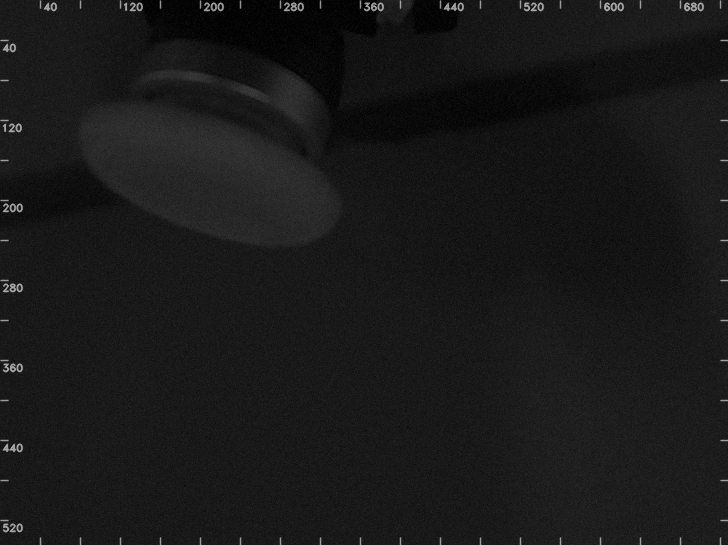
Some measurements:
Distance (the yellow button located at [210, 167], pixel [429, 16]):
1.8 in
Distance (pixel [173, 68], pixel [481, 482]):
4.0 in
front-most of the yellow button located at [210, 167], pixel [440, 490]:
the yellow button located at [210, 167]
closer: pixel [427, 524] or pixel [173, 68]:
pixel [173, 68]
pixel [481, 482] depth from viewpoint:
7.2 in
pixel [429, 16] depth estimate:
5.9 in
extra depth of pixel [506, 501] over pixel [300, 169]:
1.3 in
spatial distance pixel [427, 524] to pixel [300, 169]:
3.2 in
